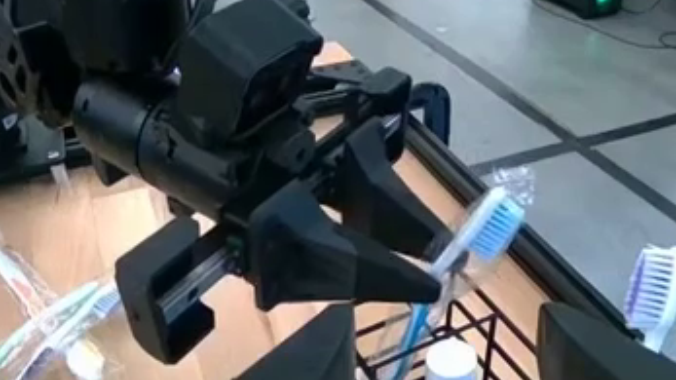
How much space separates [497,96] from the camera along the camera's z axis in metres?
2.569

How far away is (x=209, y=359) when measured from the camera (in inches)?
16.01

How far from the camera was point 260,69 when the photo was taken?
0.249 meters

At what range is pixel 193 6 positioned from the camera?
30.1cm

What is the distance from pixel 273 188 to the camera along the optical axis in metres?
0.279

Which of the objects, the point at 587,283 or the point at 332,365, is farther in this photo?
the point at 587,283

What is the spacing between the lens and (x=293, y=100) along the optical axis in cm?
28.8

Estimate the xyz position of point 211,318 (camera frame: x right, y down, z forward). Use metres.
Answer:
(-0.054, 0.056, 0.275)

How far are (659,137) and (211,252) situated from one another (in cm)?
237.3

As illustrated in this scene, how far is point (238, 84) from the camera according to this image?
25.1cm

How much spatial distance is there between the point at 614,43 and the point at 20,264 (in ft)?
10.092

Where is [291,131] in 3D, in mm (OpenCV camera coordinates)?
(-21, -26, 295)

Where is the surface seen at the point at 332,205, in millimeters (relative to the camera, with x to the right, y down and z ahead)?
(-2, 8, 323)

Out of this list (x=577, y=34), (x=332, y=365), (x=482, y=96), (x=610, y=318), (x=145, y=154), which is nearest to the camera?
(x=332, y=365)

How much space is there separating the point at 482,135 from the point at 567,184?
1.309 ft

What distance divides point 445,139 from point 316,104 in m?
0.139

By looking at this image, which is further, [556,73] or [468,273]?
[556,73]

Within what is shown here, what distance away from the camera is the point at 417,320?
280 mm

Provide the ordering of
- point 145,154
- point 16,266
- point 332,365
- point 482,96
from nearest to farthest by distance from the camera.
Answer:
point 332,365, point 145,154, point 16,266, point 482,96

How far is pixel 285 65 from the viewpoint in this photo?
0.263 meters

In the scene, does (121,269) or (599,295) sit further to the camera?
(599,295)

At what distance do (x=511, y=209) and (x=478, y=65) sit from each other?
8.930ft

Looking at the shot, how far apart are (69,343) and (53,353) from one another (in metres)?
0.010
